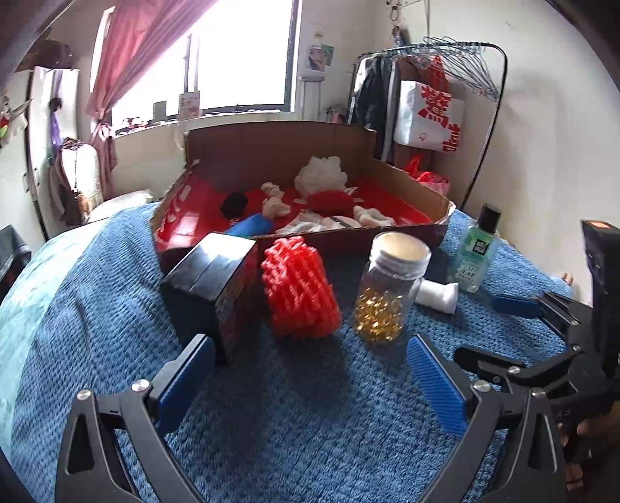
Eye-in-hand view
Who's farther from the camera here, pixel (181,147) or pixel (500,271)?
pixel (181,147)
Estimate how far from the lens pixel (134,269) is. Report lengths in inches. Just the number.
9.0
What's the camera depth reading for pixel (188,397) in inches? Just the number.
3.0
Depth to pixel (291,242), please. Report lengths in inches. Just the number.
7.1
